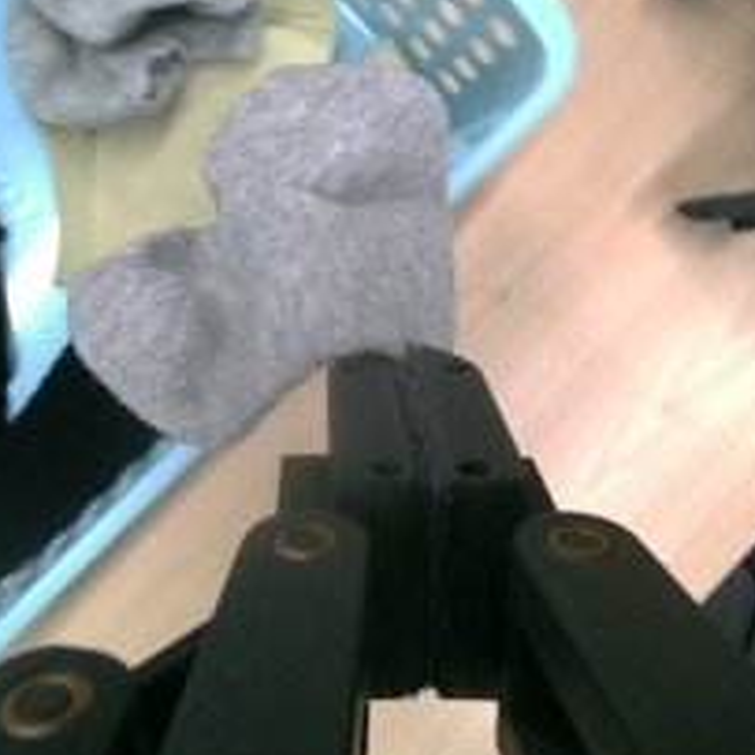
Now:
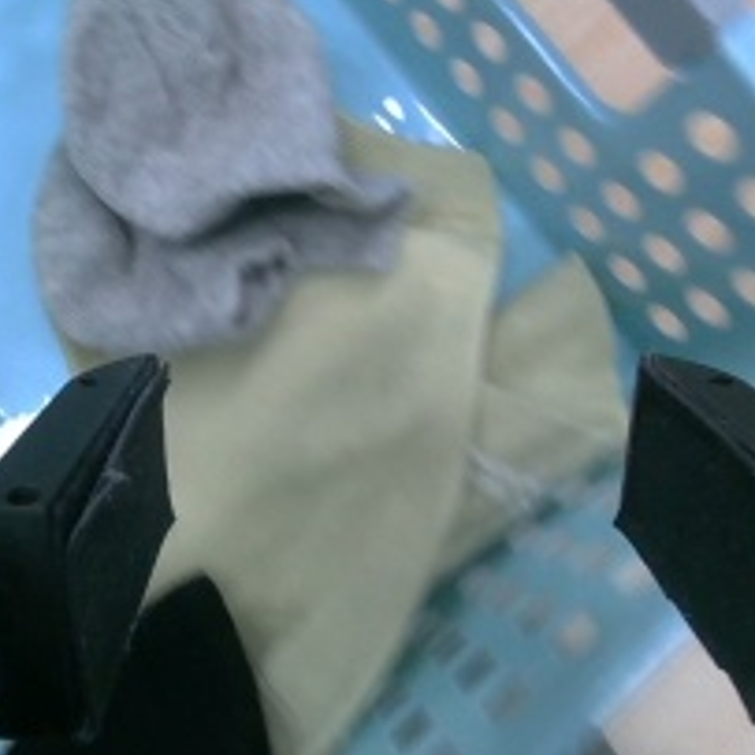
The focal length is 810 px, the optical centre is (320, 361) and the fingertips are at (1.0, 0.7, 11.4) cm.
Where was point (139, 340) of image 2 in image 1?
[86, 117]
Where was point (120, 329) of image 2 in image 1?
[74, 111]
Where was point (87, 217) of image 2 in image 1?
[42, 34]
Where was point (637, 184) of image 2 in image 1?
out of view
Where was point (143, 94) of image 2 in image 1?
out of view
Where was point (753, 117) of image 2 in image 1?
out of view
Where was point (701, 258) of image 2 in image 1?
[452, 33]
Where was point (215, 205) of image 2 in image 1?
[125, 19]
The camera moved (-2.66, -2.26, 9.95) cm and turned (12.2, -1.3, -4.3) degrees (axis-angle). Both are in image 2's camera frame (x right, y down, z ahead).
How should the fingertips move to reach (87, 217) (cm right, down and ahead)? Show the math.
Same point in image 1: (42, 34)
Lens distortion: small, but the point shifts too little to triangulate reliably
Depth by eye: about 16.9 cm
Right of the camera = (x - centre x) * depth / focal length = (87 - 320) * 16.9 / 810 = -4.9 cm
Down from the camera = (y - centre y) * depth / focal length = (217 - 361) * 16.9 / 810 = -3.0 cm
From the fingertips = (right, down, depth) - fingertips = (-4.9, -3.0, 16.9) - (1.0, 0.7, 11.4) = (-5.9, -3.7, 5.5) cm
Between the fingers? no
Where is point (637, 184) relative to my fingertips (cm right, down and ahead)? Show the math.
Same point in image 1: out of view, so can't triangulate
Depth by eye: about 16.8 cm
Right of the camera = (x - centre x) * depth / focal length = (637 - 320) * 16.8 / 810 = 6.6 cm
Down from the camera = (y - centre y) * depth / focal length = (184 - 361) * 16.8 / 810 = -3.7 cm
From the fingertips = (right, down, depth) - fingertips = (6.6, -3.7, 16.8) - (1.0, 0.7, 11.4) = (5.6, -4.4, 5.4) cm
Between the fingers? no
